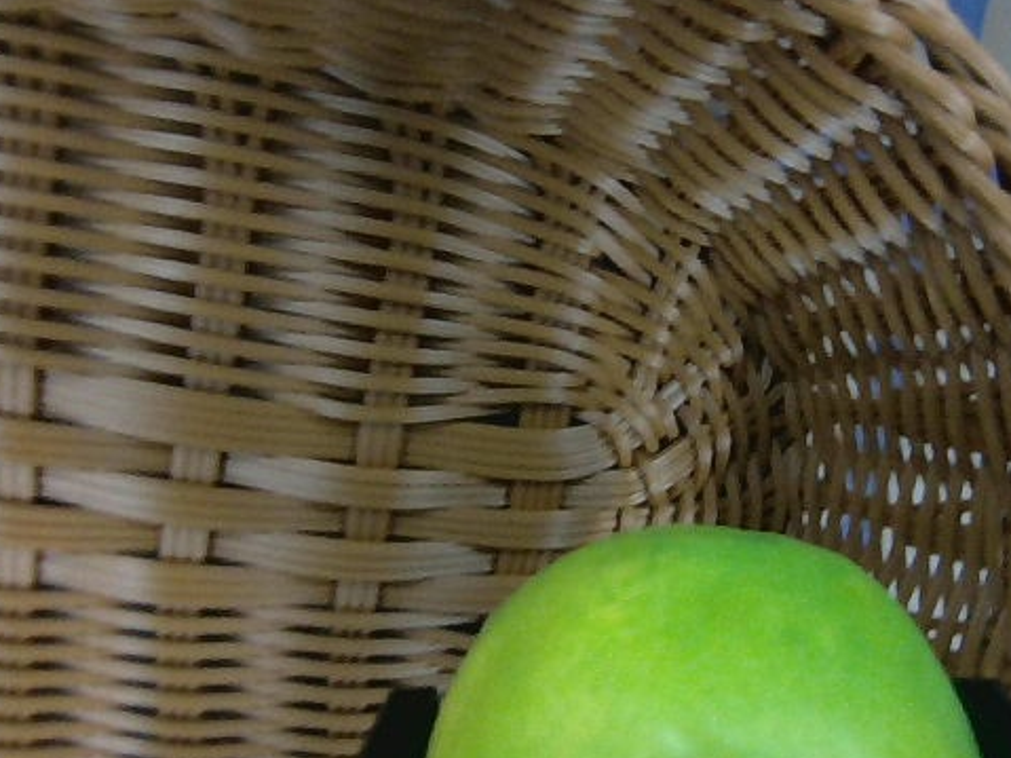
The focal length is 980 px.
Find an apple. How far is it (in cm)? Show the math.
Position in the image: (693, 697)
Edge pixels: (444, 698), (957, 698)
Apparent size = 957 − 444 = 513 px
True size ≈ 7.3 cm
Distance = focal length × true size ÷ apparent size = 980 × 7.3 ÷ 513 = 13.9 cm
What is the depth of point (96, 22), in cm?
17.0
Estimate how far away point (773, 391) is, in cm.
21.5
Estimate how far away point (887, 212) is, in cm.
17.0
